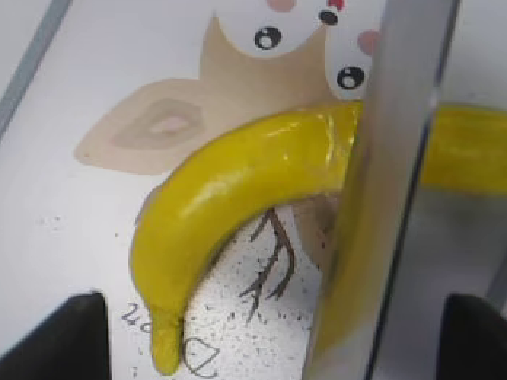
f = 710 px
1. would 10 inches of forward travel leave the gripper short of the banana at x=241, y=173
no
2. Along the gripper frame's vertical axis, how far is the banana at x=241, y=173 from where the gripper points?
1.0 inches down
